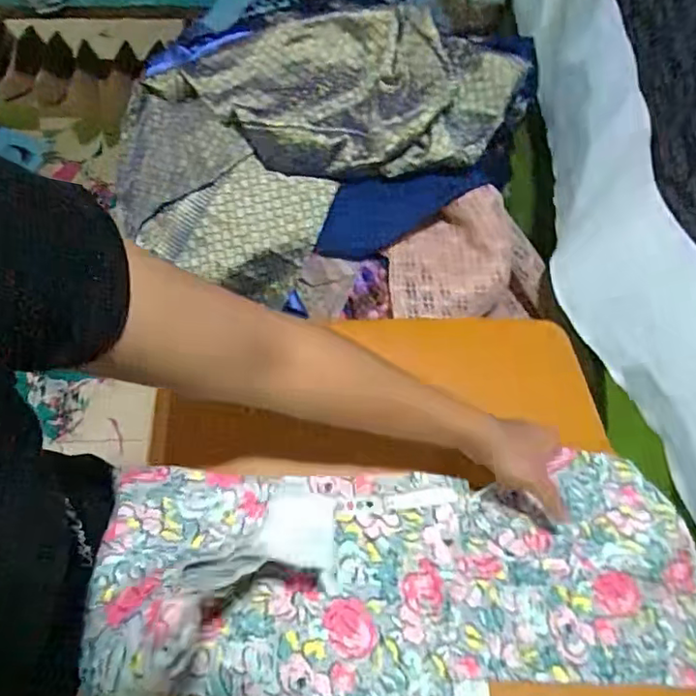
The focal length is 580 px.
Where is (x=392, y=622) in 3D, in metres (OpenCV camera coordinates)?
(0.037, 0.236, 0.540)

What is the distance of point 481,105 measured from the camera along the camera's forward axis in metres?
0.826

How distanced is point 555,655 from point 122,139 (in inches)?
37.45

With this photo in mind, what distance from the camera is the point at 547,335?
27.05 inches

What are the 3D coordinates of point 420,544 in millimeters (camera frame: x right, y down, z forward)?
(64, 176, 561)

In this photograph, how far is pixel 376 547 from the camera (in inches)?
22.09

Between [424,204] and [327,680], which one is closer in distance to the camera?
[327,680]

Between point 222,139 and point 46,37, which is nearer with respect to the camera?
point 222,139

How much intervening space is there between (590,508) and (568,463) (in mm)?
47

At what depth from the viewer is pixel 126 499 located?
0.477 metres

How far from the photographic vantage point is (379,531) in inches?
22.35

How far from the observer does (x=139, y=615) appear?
1.126ft

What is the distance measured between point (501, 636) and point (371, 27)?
74.8 centimetres

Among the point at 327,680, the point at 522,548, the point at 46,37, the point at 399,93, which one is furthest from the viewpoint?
the point at 46,37

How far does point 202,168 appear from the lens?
0.838 meters

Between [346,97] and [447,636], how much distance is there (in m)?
0.666

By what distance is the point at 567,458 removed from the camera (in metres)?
0.621

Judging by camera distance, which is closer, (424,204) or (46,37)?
(424,204)

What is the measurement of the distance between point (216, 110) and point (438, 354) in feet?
1.631

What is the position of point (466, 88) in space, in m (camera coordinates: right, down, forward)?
(0.170, -0.376, 0.815)

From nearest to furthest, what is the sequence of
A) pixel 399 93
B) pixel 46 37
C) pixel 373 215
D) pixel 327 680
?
pixel 327 680, pixel 399 93, pixel 373 215, pixel 46 37

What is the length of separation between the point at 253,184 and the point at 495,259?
0.374 m

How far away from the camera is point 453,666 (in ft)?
1.788
